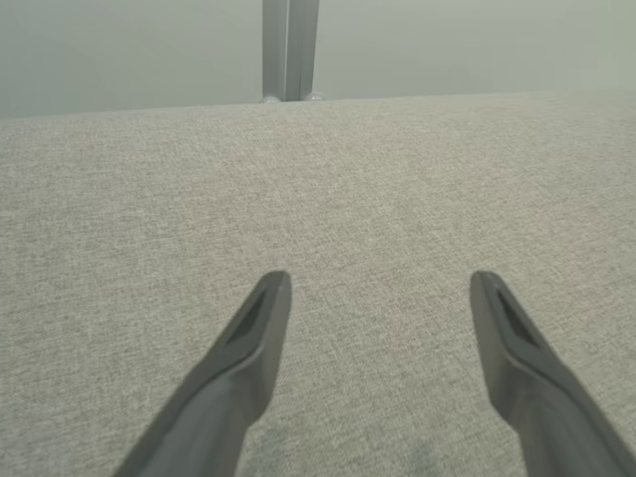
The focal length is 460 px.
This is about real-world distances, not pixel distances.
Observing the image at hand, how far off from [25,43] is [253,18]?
0.810 feet

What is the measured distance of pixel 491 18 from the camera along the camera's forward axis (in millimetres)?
678

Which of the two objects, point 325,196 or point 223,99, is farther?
point 223,99

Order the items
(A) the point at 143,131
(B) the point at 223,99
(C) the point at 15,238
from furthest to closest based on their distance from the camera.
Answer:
1. (B) the point at 223,99
2. (A) the point at 143,131
3. (C) the point at 15,238

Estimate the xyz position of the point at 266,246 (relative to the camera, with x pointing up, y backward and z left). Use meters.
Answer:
(-0.004, -0.199, 0.022)

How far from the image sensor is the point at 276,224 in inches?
8.36

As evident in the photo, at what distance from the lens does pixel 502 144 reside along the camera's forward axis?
30.9 cm

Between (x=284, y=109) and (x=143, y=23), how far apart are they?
0.974 feet

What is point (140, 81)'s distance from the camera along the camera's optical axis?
22.41 inches

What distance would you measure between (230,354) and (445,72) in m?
0.73

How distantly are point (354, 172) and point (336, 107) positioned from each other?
11.3cm

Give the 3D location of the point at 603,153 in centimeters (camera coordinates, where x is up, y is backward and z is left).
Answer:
(6.3, -31.4, -20.9)

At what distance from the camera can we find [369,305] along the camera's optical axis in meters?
0.18

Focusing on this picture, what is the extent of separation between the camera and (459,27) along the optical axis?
67.1 cm

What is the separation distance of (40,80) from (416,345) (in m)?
0.55

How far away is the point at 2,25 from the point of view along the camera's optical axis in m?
0.49

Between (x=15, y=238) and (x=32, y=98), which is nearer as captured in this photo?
(x=15, y=238)

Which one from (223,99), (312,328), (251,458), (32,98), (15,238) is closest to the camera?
(251,458)

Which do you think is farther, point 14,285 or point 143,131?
point 143,131

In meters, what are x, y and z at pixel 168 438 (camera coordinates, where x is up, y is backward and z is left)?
(-0.029, -0.065, 0.021)

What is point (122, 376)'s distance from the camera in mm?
147

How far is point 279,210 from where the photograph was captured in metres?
0.22

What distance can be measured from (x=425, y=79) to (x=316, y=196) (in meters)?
0.56
